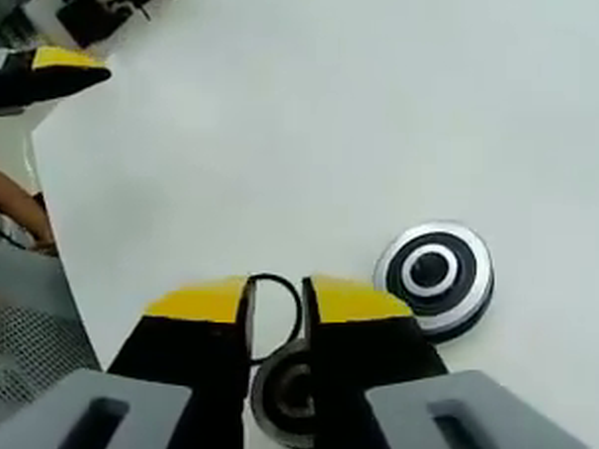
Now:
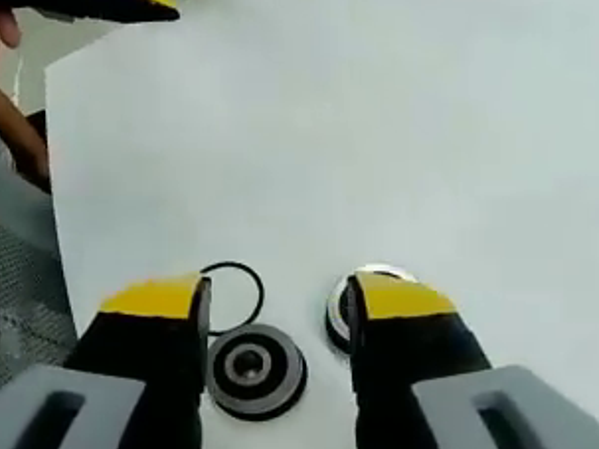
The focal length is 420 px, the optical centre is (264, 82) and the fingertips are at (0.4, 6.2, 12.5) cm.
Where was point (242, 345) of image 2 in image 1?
[291, 367]
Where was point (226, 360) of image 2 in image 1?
[276, 390]
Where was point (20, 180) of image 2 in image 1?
[29, 254]
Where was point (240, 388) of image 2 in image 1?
[291, 421]
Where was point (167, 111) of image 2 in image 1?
[155, 136]
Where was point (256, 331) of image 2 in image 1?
[302, 347]
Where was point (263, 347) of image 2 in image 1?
[310, 365]
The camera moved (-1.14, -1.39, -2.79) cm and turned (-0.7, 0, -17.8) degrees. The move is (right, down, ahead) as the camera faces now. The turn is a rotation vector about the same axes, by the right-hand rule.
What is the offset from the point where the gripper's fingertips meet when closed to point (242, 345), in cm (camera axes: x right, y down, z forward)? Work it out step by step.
Same point in image 1: (291, 367)
Lens distortion: too large to triangulate
Depth ≈ 14.9 cm
Right of the camera ≈ -0.9 cm
Down from the camera ≈ 10.8 cm
Offset = (right, down, depth) − fingertips = (-0.9, 10.8, 14.9) − (0.4, 6.2, 12.5) = (-1.3, 4.6, 2.4) cm
Would the fingertips close on that exact spot? no
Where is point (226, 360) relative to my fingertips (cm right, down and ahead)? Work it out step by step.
Same point in image 1: (276, 390)
Lens distortion: too large to triangulate
Depth ≈ 14.3 cm
Right of the camera ≈ -1.6 cm
Down from the camera ≈ 11.3 cm
Offset = (right, down, depth) − fingertips = (-1.6, 11.3, 14.3) − (0.4, 6.2, 12.5) = (-2.0, 5.1, 1.8) cm
Would the fingertips close on that exact spot? no
